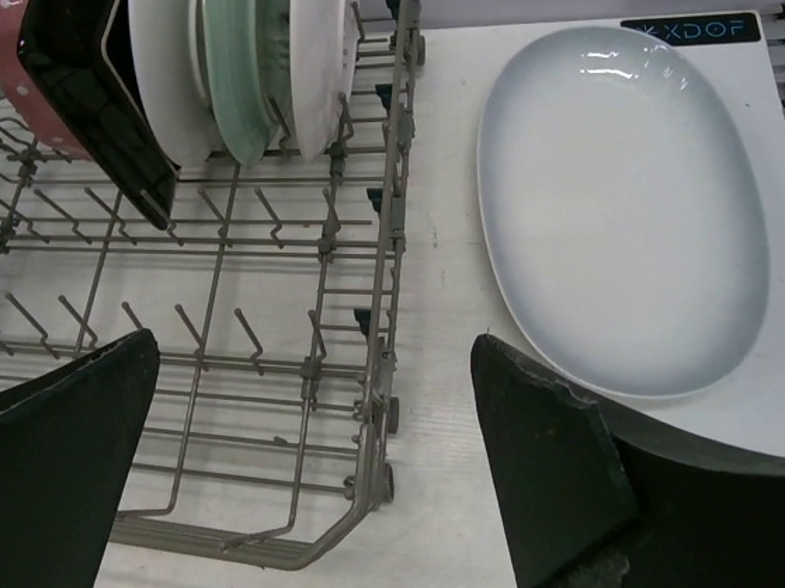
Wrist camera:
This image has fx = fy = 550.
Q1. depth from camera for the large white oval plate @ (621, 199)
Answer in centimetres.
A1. 43.2cm

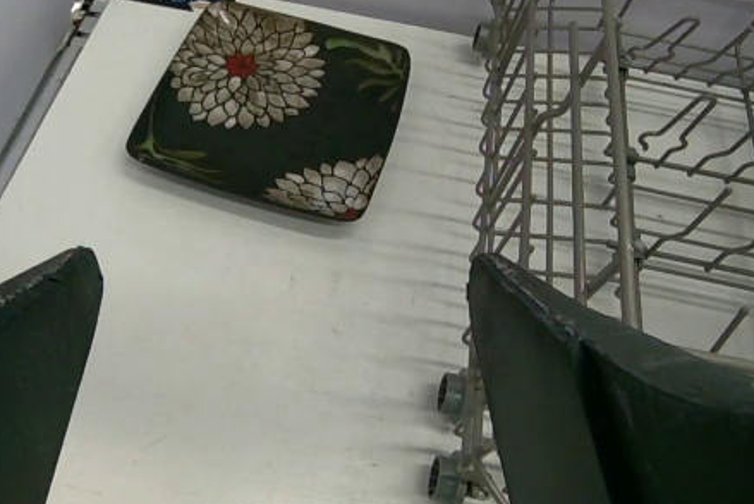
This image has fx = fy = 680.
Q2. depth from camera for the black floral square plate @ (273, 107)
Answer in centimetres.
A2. 56.0cm

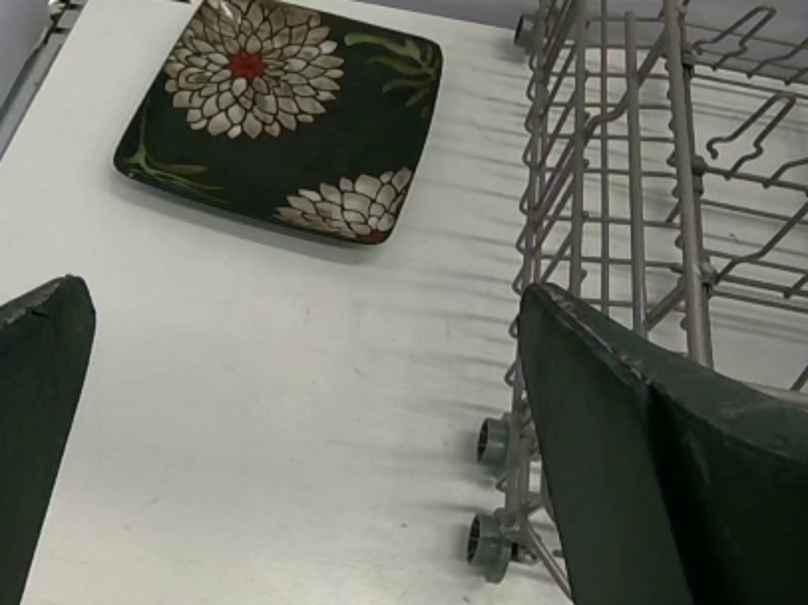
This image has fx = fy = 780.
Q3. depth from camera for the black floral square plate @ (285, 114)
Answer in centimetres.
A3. 55.9cm

